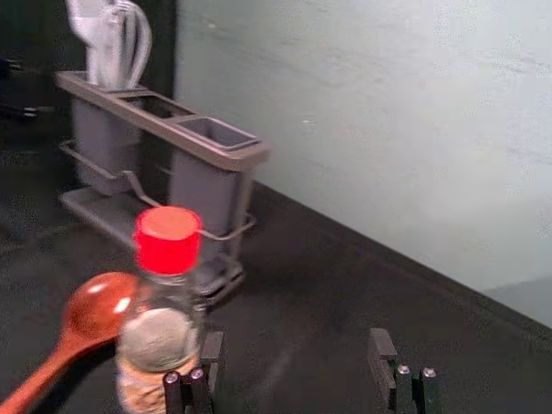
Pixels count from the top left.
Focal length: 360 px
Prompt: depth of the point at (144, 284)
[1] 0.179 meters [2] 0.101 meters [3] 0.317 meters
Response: [1]

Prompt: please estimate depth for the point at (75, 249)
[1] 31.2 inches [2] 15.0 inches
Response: [2]

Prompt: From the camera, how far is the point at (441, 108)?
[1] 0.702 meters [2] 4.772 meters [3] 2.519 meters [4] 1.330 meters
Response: [1]

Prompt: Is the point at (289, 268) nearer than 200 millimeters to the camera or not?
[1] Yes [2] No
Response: [2]

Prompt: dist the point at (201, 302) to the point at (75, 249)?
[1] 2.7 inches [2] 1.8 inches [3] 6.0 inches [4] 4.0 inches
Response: [3]

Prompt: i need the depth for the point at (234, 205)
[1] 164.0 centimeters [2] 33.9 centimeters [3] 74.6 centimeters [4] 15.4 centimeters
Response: [2]

